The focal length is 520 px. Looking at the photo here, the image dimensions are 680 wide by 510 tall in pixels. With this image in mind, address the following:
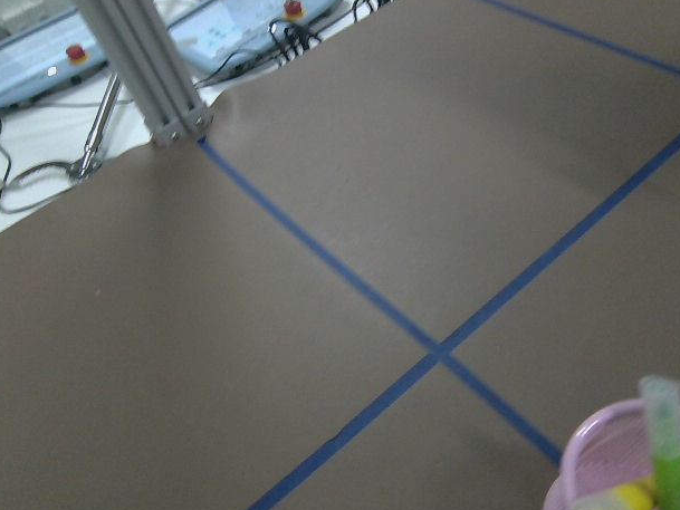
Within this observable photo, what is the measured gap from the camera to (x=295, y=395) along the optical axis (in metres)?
0.374

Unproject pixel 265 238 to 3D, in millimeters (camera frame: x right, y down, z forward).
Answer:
(-67, -15, 467)

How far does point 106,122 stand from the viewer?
766 mm

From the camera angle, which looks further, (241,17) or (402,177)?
(241,17)

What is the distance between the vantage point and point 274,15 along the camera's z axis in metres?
0.856

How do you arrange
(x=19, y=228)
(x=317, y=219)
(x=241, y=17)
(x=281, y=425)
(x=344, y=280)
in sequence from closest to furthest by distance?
(x=281, y=425) → (x=344, y=280) → (x=317, y=219) → (x=19, y=228) → (x=241, y=17)

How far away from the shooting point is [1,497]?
1.198 feet

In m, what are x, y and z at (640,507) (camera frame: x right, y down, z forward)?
(0.124, 0.104, 0.211)

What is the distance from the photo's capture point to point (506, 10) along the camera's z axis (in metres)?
0.617

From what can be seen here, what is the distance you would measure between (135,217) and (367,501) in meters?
0.346

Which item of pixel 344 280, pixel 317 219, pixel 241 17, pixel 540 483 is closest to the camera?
pixel 540 483

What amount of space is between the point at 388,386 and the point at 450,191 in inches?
7.50

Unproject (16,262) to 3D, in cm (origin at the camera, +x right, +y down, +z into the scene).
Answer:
(-31.2, 0.8, 50.1)

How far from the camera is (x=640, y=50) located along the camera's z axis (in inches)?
21.06

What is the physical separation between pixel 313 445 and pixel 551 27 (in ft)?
1.704

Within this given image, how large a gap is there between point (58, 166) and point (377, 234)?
0.539 m

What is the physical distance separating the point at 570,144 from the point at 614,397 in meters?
0.240

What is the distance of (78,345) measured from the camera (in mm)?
432

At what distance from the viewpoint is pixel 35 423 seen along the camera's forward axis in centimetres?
39.6

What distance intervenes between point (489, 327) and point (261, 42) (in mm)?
617

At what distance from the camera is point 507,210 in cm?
44.1

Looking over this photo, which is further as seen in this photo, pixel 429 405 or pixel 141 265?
pixel 141 265

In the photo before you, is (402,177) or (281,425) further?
(402,177)
